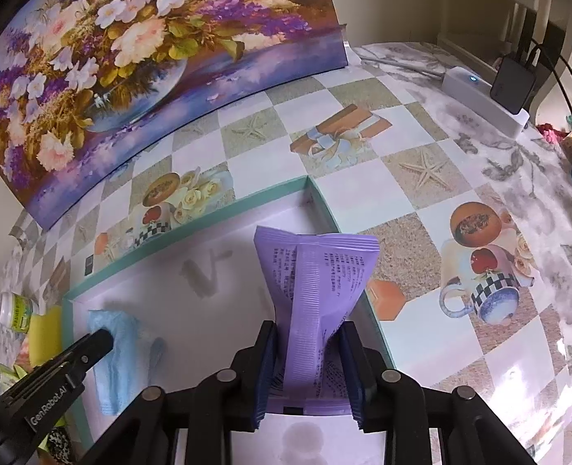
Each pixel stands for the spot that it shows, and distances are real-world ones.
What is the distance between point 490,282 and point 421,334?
71mm

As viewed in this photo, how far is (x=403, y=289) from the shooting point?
158mm

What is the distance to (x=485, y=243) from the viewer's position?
0.510 ft

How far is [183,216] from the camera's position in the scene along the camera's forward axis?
9.09 inches

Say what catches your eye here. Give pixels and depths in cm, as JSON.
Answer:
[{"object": "purple packet", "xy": [317, 297], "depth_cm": 9.7}]

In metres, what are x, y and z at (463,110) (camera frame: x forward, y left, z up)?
(0.221, -0.204, 0.154)

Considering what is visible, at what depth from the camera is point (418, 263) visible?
16.3cm

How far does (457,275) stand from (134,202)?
334mm

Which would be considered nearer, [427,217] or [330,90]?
[427,217]

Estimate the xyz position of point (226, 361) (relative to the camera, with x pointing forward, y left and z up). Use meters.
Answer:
(0.160, 0.044, -0.090)

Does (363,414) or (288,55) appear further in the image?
(288,55)

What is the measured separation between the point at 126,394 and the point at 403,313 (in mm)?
226

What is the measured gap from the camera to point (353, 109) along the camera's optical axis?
0.244 m

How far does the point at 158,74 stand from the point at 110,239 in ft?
0.700

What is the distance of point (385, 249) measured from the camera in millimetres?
174

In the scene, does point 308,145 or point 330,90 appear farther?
point 330,90

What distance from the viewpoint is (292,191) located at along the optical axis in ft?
0.616

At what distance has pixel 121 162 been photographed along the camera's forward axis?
0.311 m
